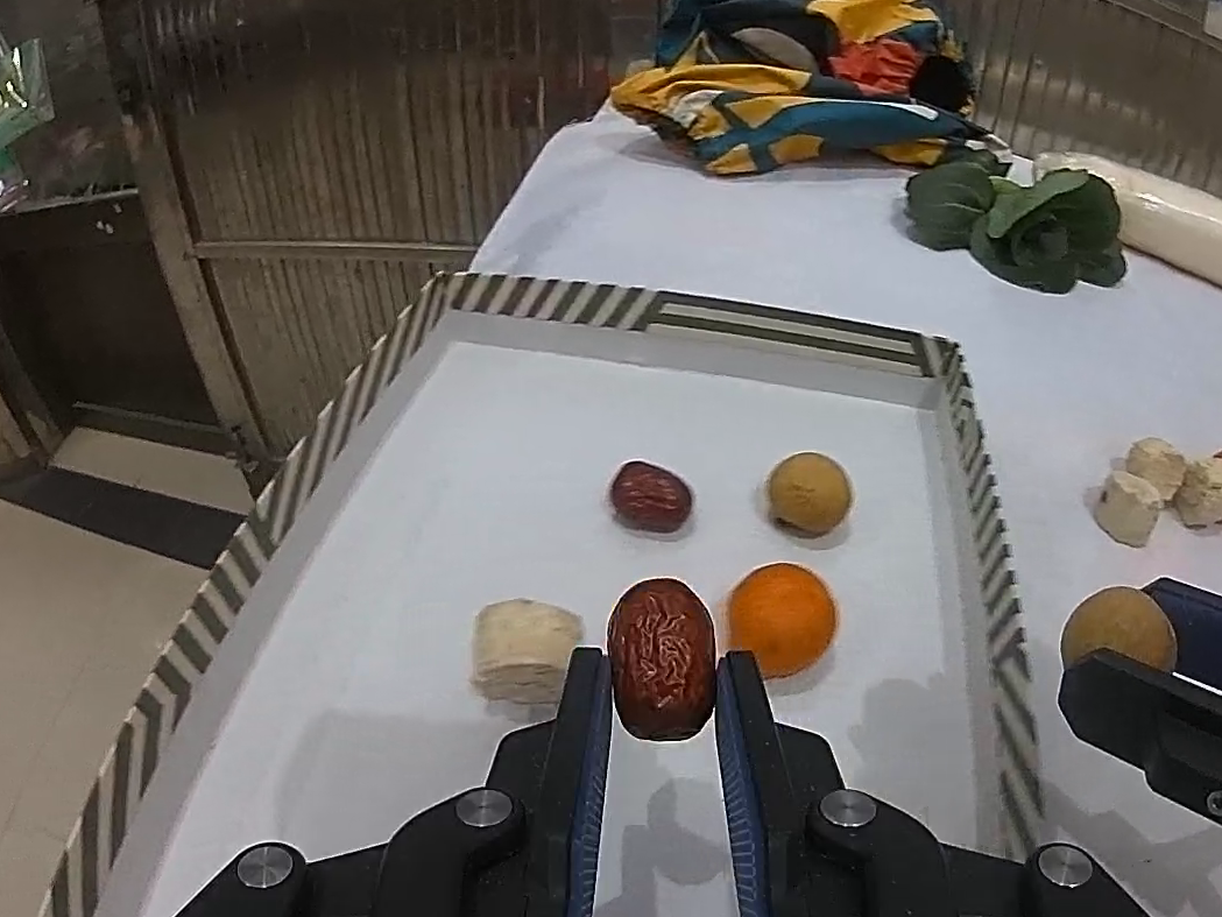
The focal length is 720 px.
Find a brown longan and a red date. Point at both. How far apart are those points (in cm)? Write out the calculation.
Brown longan: pixel (809, 496), depth ≈ 22.6 cm
Red date: pixel (651, 496), depth ≈ 22.9 cm
Gap in the image plane ≈ 5.0 cm
Depth gap = 22.9 - 22.6 = 0.3 cm
Total distance = √(gap in the image plane² + depth gap²) = √(5.0² + 0.3²) = 5.0 cm
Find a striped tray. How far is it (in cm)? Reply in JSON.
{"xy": [972, 444], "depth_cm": 23.6}
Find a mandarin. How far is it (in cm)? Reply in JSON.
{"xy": [782, 621], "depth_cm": 18.9}
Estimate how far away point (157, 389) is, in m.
1.252
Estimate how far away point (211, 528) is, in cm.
121.4
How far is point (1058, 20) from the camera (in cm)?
49.2
